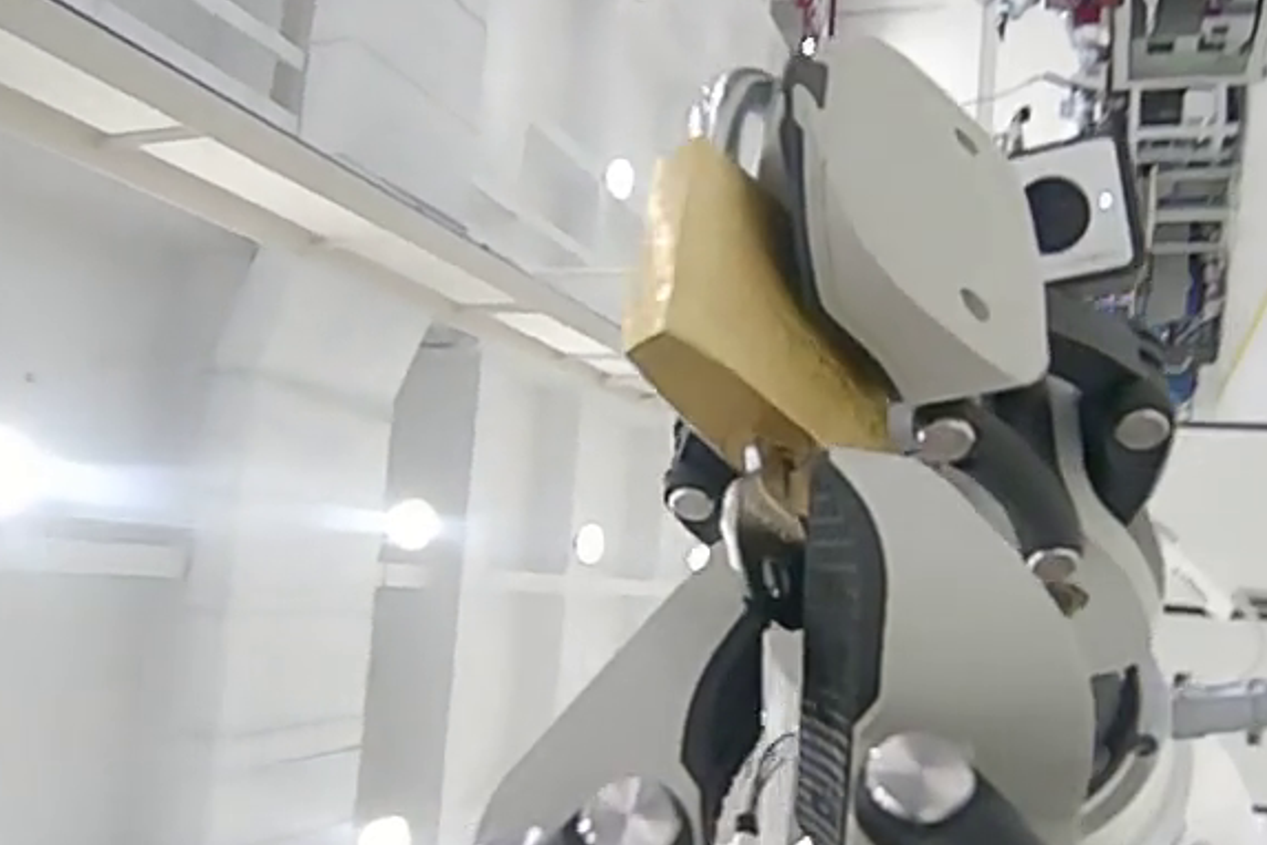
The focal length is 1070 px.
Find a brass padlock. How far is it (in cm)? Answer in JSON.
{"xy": [726, 310], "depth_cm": 16.3}
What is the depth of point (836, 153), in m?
0.167
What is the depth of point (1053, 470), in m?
0.206
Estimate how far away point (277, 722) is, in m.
4.074
